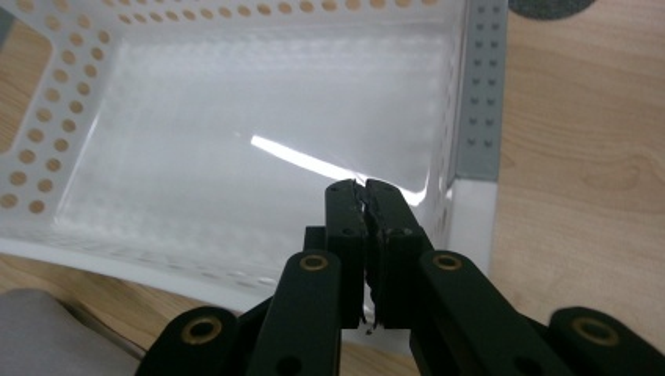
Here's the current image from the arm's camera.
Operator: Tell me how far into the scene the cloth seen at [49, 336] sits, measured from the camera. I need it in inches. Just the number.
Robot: 6.5
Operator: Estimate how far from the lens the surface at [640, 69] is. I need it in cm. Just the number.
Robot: 15.8
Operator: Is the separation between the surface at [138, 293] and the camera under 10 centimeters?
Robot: no
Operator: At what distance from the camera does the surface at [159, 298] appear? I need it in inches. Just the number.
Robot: 7.6
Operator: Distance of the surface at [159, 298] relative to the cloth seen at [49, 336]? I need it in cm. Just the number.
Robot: 4.9
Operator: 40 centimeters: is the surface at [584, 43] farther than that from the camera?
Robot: no
